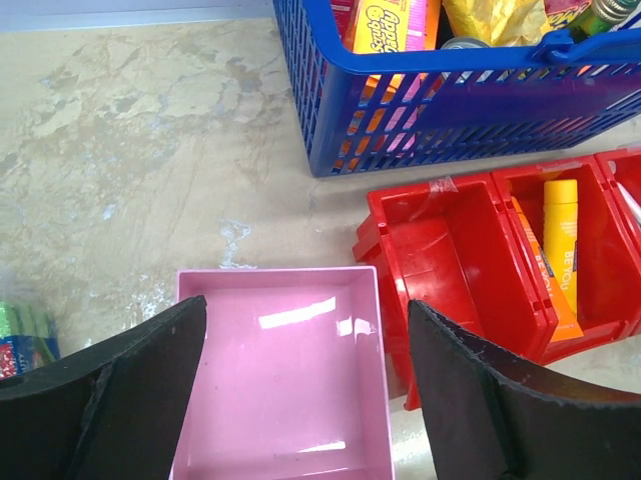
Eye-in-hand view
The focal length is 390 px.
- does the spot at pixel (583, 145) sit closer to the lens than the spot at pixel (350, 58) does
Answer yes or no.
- no
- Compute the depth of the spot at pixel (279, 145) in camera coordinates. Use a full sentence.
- The camera's distance to the spot at pixel (279, 145) comes out to 15.9 inches.
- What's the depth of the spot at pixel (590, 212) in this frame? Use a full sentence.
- From the lens, the spot at pixel (590, 212) is about 15.1 inches away.
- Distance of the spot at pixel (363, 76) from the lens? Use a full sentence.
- Seen from the camera, the spot at pixel (363, 76) lies at a depth of 8.9 inches.
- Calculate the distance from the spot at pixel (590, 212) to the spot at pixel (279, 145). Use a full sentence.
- The spot at pixel (590, 212) and the spot at pixel (279, 145) are 12.5 inches apart.
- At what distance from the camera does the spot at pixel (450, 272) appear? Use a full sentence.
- The spot at pixel (450, 272) is at a depth of 15.6 inches.
